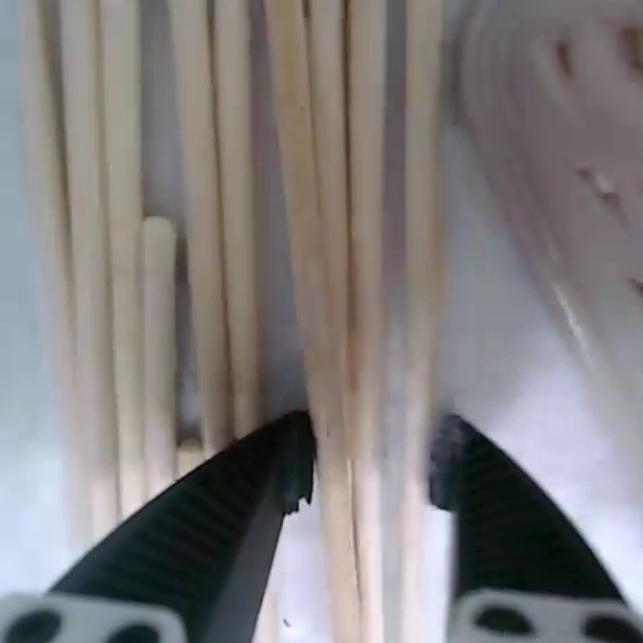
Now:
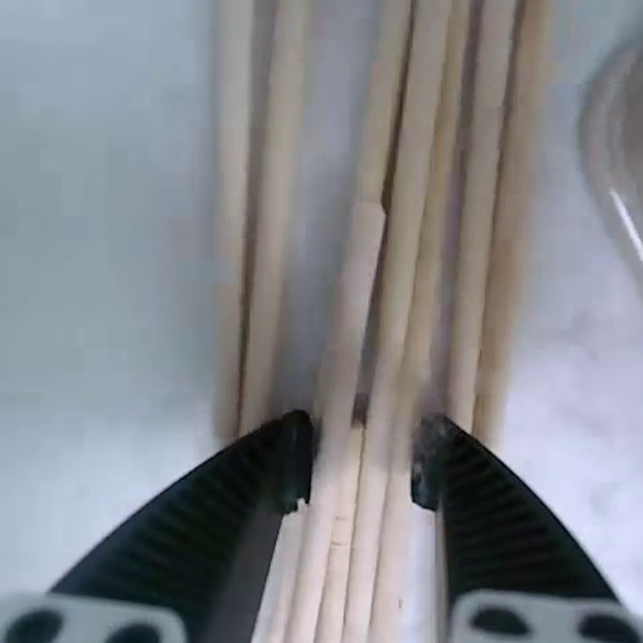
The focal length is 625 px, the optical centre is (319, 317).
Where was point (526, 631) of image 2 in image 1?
on the gripper
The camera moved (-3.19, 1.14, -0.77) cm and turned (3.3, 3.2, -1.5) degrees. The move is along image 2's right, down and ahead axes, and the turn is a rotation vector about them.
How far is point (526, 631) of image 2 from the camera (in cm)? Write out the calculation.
Match in image 1: it moves with the camera, so can't triangulate
Depth by eye ~ 7.2 cm
